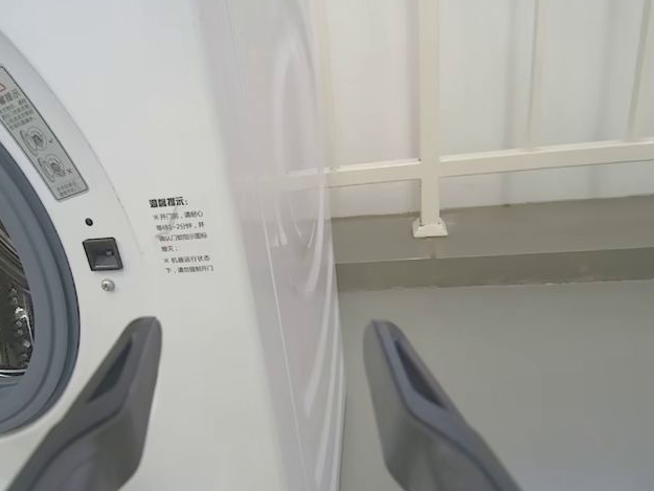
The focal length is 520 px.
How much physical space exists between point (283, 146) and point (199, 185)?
141mm

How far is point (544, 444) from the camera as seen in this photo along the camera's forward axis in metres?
0.702

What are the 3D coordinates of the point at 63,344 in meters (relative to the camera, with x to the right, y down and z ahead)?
(-0.178, 0.068, 0.323)

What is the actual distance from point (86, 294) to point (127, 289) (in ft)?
0.103

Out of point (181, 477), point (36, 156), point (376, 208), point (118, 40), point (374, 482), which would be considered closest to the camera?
point (118, 40)

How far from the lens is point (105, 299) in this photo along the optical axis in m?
0.305

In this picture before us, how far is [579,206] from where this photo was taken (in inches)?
46.74

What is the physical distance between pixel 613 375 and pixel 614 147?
1.398 ft

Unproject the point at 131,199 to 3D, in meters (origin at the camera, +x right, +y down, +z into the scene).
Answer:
(-0.101, -0.024, 0.254)

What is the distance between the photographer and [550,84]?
3.358 feet

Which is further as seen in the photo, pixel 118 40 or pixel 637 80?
pixel 637 80

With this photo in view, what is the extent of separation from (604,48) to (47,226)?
1019 millimetres

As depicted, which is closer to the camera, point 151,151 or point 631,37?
point 151,151

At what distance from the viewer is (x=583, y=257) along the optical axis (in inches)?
40.87

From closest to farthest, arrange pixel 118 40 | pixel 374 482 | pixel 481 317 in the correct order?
pixel 118 40 → pixel 374 482 → pixel 481 317

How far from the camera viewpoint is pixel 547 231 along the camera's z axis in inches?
43.28

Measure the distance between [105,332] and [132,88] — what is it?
0.167m

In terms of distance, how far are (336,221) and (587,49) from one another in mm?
578

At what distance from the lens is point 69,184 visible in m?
0.272

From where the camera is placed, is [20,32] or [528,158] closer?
[20,32]

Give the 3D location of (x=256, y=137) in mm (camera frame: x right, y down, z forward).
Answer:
(-42, -63, 298)

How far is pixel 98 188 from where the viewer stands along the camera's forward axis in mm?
270

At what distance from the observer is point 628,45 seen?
985 mm
